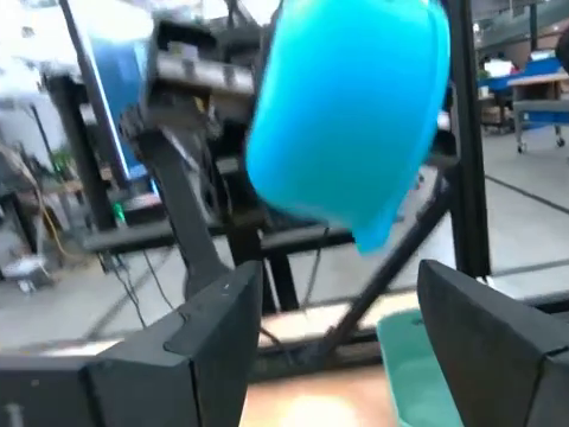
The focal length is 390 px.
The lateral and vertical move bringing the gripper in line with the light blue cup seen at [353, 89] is 1 millimeter to the right and 53 millimeters up.
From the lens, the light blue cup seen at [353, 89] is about 90 millimeters away.
